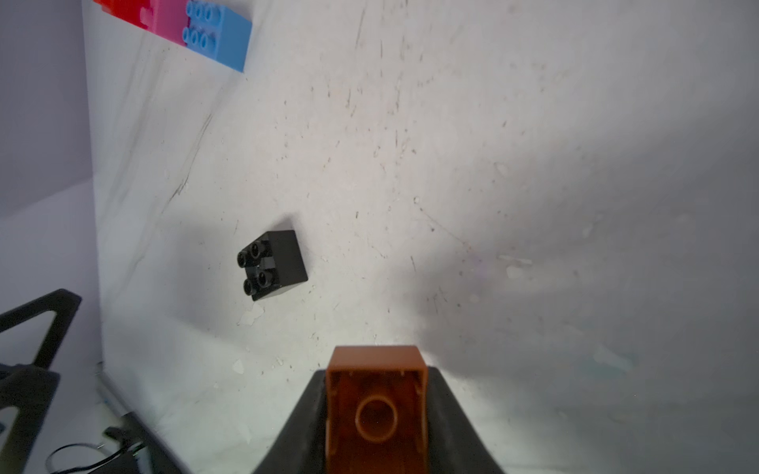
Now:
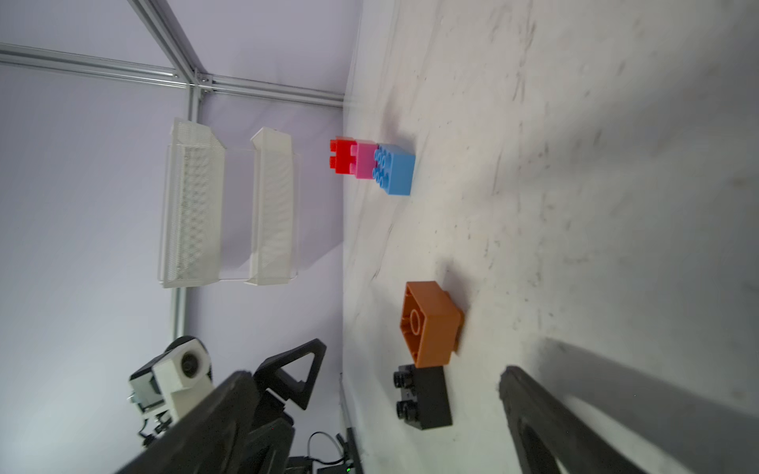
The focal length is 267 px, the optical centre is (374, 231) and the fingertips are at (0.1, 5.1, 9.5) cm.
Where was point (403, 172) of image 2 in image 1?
[237, 38]
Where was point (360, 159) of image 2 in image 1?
[164, 8]
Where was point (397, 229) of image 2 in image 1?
[219, 118]
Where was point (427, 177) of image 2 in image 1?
[272, 46]
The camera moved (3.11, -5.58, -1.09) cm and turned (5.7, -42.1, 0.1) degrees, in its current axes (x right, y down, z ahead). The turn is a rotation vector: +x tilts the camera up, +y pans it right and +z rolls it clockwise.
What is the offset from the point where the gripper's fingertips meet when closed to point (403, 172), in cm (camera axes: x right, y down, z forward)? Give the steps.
In image 1: (237, 38)
Lens distortion: small, but non-square pixels can throw off triangulation
Depth by eye ≈ 21.6 cm
Right of the camera ≈ 2.4 cm
Down from the camera ≈ -4.5 cm
From the fingertips = (right, down, depth) − fingertips = (2.4, -4.5, 21.6) − (0.1, 5.1, 9.5) = (2.3, -9.6, 12.1) cm
Between the fingers? no
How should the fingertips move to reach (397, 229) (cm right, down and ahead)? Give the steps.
In image 1: (219, 118)
Lens distortion: small, but non-square pixels can throw off triangulation
Depth by eye ≈ 25.7 cm
Right of the camera = (x − centre x) × depth ÷ focal length = (397 − 374) × 25.7 ÷ 267 = 2.2 cm
Down from the camera = (y − centre y) × depth ÷ focal length = (229 − 231) × 25.7 ÷ 267 = -0.2 cm
From the fingertips = (right, down, depth) − fingertips = (2.2, -0.2, 25.7) − (0.1, 5.1, 9.5) = (2.1, -5.3, 16.2) cm
Between the fingers? no
